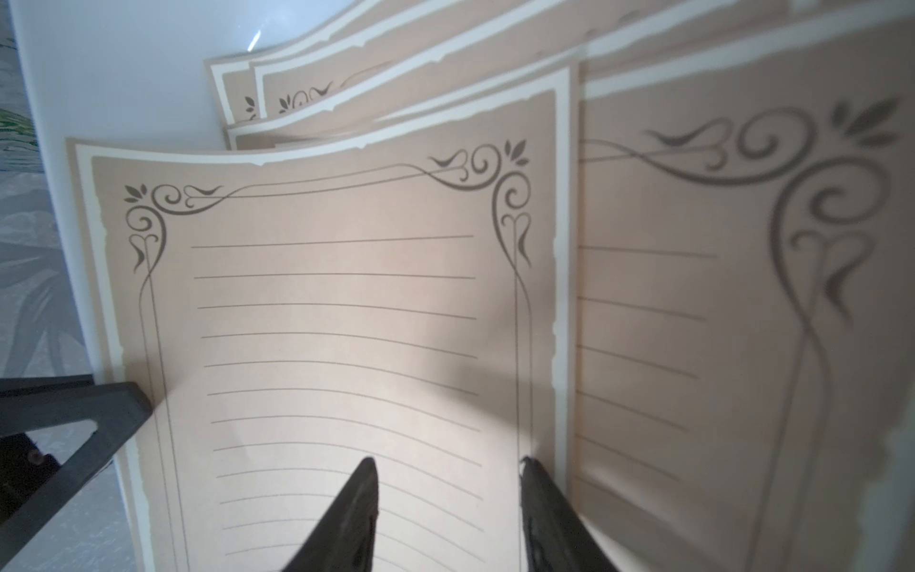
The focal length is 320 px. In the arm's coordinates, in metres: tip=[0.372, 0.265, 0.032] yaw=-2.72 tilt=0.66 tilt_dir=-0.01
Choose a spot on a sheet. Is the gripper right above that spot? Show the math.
Sheet: pixel (331, 301)
Spot straight below the gripper: (484, 433)
Error right in the image ≈ -0.064 m
Error up in the image ≈ 0.038 m
Image right, in the arm's axes = (cos(yaw), sin(yaw)) = (cos(-2.72), sin(-2.72)) = (-0.912, -0.409)
Image up, in the arm's axes = (-sin(yaw), cos(yaw)) = (0.409, -0.912)
Move = error right · image right + error up · image up = -0.064 · (-0.912, -0.409) + 0.038 · (0.409, -0.912) = (0.074, -0.008) m
Goal = tip + move = (0.372, 0.265) + (0.074, -0.008) = (0.446, 0.257) m
Length of the move = √(0.074² + (-0.008)²) = 0.074 m
Lined up (within 0.02 m)? 0.074 ≥ 0.02, so no
